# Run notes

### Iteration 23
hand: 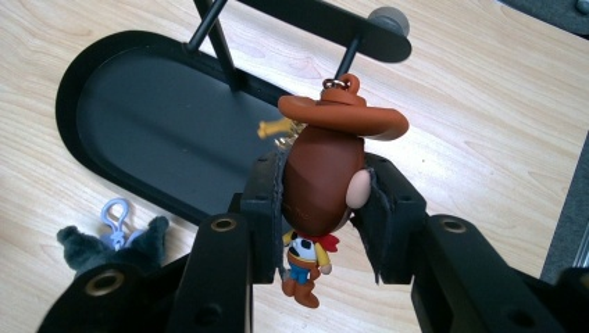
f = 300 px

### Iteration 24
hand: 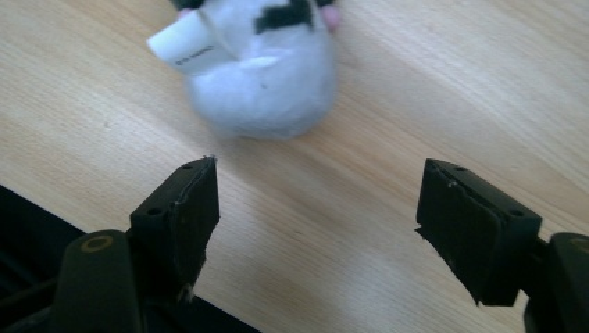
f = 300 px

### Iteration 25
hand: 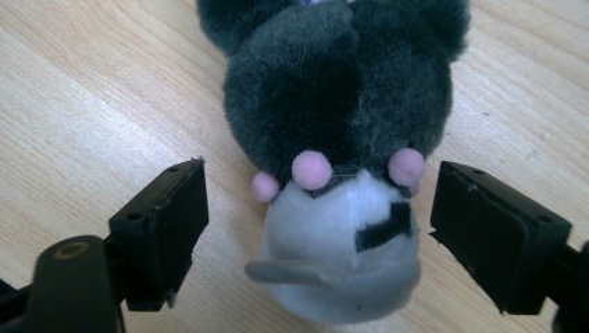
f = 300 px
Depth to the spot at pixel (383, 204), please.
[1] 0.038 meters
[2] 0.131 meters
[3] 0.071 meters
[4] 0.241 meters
3
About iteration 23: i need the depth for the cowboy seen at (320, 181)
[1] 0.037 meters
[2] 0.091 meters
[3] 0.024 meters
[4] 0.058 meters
2
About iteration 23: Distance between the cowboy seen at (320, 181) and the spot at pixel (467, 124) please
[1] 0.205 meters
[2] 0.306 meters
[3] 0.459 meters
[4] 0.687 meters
2
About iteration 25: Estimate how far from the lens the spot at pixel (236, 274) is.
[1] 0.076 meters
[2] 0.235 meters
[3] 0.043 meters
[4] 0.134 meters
4
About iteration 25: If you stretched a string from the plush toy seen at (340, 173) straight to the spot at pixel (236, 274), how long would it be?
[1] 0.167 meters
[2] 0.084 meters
2
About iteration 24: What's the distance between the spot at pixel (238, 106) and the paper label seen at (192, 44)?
0.020 meters
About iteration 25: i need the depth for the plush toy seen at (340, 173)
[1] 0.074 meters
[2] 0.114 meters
1
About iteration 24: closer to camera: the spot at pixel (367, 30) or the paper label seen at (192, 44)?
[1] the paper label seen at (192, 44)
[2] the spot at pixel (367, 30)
1
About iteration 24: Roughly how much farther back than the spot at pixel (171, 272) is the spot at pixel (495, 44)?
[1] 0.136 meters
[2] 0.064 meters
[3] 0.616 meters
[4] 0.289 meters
2
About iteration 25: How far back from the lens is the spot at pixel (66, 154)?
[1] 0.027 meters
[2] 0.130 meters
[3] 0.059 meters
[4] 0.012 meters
2
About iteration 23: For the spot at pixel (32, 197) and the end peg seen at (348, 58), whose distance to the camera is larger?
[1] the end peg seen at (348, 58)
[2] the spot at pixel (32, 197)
2
